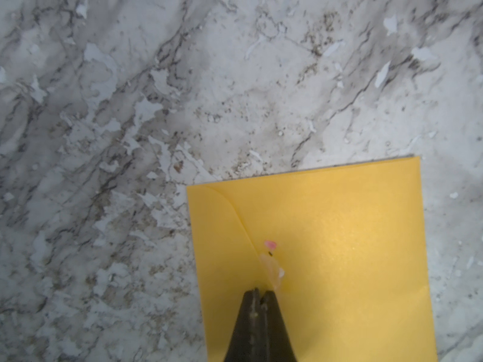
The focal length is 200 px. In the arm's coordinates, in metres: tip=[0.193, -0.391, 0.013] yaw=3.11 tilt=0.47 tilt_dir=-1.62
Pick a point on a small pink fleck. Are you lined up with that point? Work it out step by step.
Small pink fleck: pixel (270, 243)
Going straight down, the gripper lands at: (255, 297)
Gap right in the image ≈ 0.006 m
Gap up in the image ≈ 0.025 m
Image right, in the arm's axes = (cos(yaw), sin(yaw)) = (cos(3.11), sin(3.11)) = (-1.000, 0.032)
Image up, in the arm's axes = (-sin(yaw), cos(yaw)) = (-0.032, -1.000)
Move = gap right × image right + gap up × image up = 0.006 × (-1.000, 0.032) + 0.025 × (-0.032, -1.000) = (-0.007, -0.025) m
Goal = tip + move = (0.193, -0.391) + (-0.007, -0.025) = (0.186, -0.416) m
Length of the move = √((-0.007)² + (-0.025)²) = 0.026 m
Lined up (within 0.02 m)? 0.026 ≥ 0.02, so no
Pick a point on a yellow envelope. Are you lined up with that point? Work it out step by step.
Yellow envelope: pixel (339, 235)
Going straight down, the gripper lands at: (255, 297)
Gap right in the image ≈ 0.038 m
Gap up in the image ≈ 0.028 m
Image right, in the arm's axes = (cos(yaw), sin(yaw)) = (cos(3.11), sin(3.11)) = (-1.000, 0.032)
Image up, in the arm's axes = (-sin(yaw), cos(yaw)) = (-0.032, -1.000)
Move = gap right × image right + gap up × image up = 0.038 × (-1.000, 0.032) + 0.028 × (-0.032, -1.000) = (-0.039, -0.027) m
Goal = tip + move = (0.193, -0.391) + (-0.039, -0.027) = (0.154, -0.418) m
Length of the move = √((-0.039)² + (-0.027)²) = 0.047 m
Lined up (within 0.02 m)? 0.047 ≥ 0.02, so no
